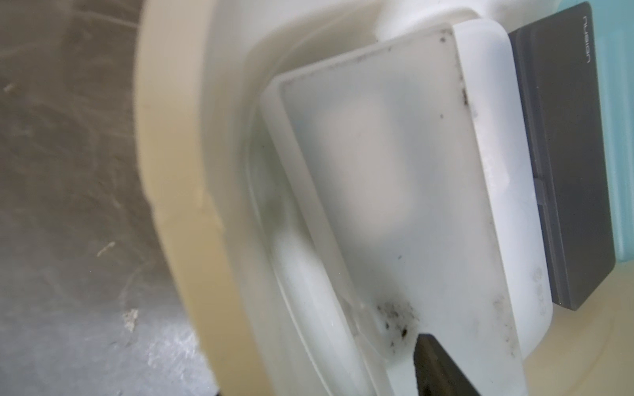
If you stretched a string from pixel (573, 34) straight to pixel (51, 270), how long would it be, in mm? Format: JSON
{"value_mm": 292}
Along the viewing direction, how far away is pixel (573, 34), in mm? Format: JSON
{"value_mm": 154}
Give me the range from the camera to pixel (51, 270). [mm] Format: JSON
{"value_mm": 107}
